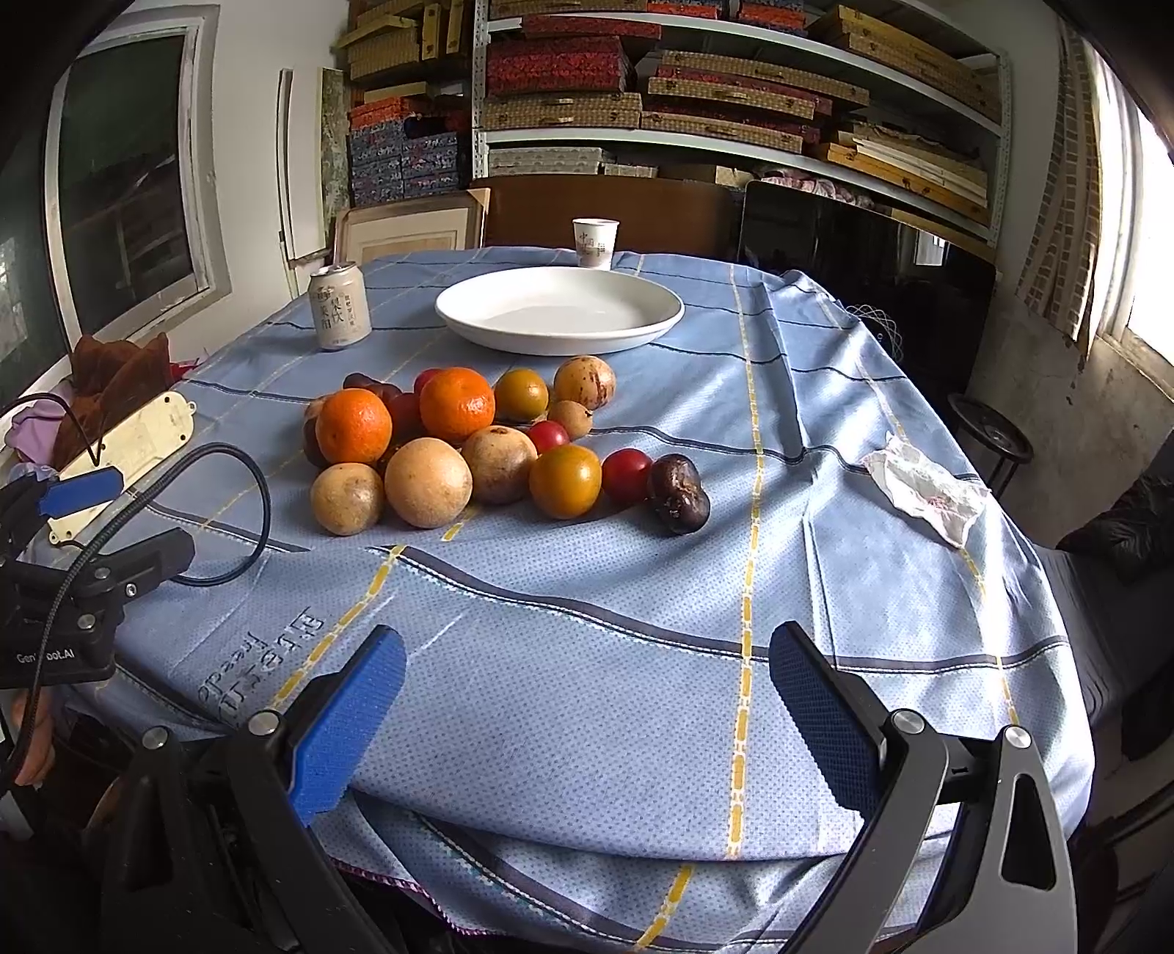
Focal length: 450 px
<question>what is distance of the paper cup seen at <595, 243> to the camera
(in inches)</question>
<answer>Close to 24.5 inches.</answer>
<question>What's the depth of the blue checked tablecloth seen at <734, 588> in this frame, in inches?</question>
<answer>Somewhere near 8.0 inches.</answer>
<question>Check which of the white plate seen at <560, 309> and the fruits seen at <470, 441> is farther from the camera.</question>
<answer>The white plate is farther.</answer>
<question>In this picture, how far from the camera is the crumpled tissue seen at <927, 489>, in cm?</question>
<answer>It's roughly 26.1 centimetres from the lens.</answer>
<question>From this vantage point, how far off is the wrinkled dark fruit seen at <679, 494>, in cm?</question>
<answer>Approximately 21.7 centimetres.</answer>
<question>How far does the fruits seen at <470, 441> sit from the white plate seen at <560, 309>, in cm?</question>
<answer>32.2 centimetres or so.</answer>
